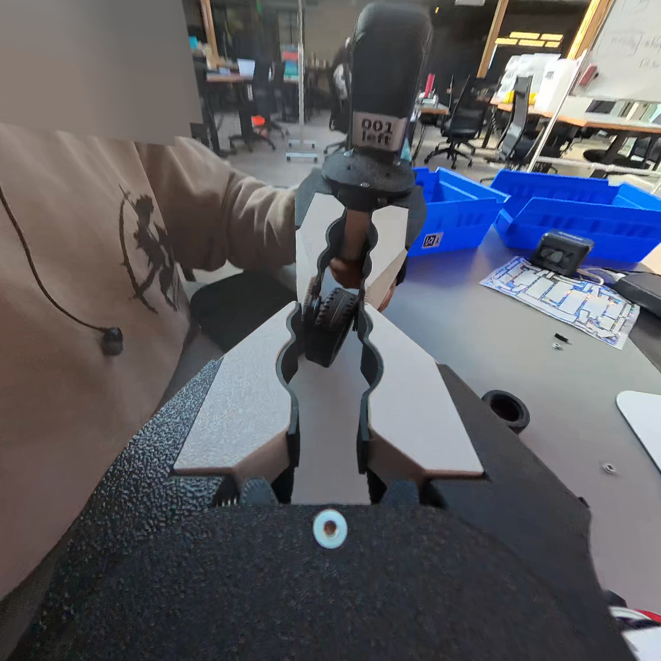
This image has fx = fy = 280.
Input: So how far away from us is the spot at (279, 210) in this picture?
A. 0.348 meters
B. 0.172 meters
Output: A
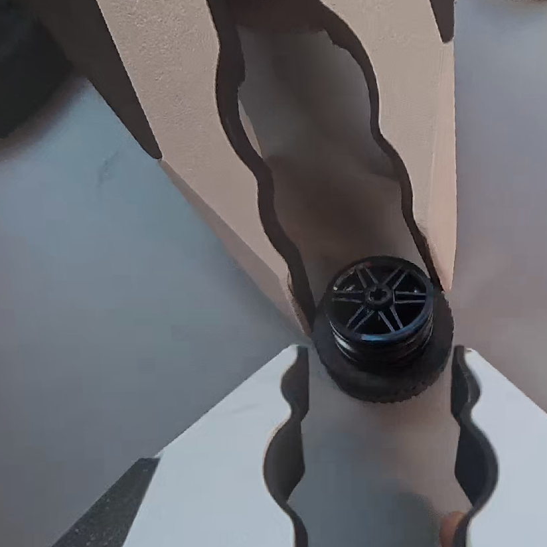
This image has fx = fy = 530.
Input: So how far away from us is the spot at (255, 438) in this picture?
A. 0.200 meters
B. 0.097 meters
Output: B
